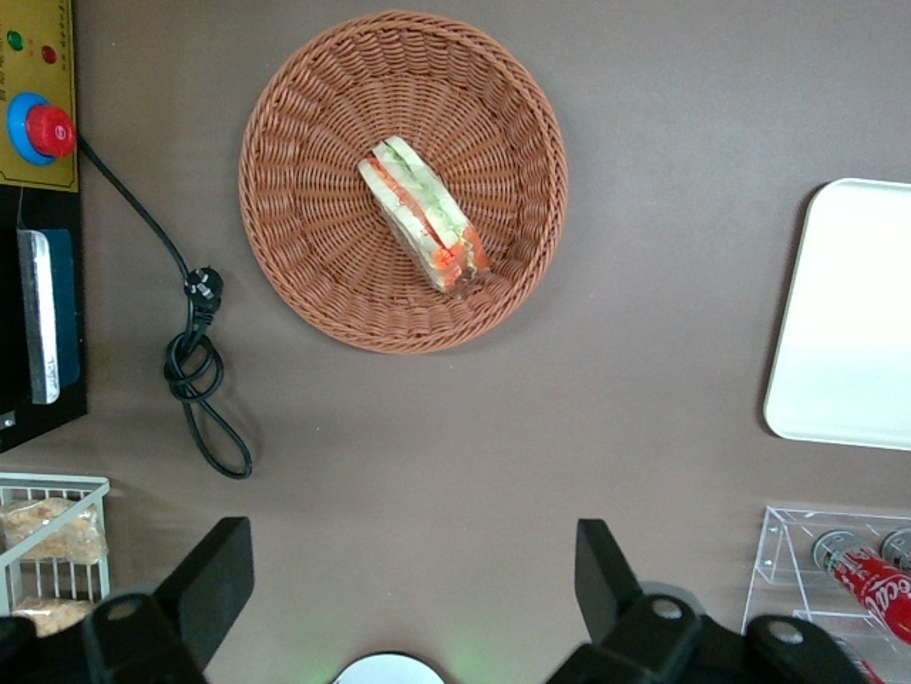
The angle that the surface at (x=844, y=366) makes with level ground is 1°.
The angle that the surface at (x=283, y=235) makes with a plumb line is 33°.
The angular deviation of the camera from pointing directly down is 11°.
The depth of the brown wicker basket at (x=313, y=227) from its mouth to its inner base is 4.3 cm.
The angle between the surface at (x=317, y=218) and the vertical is 89°.
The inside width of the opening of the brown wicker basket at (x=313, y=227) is 27.5 cm.
